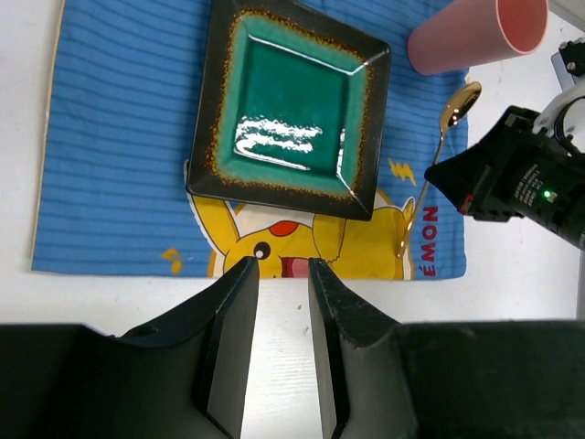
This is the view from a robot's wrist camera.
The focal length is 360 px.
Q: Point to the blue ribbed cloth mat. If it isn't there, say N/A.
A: <119, 136>
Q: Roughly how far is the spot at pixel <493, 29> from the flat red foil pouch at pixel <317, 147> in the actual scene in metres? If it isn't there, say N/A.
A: N/A
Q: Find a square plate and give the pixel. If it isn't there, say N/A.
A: <292, 101>
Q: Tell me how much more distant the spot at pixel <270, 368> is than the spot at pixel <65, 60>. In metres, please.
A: Roughly 0.098 m farther from the camera.
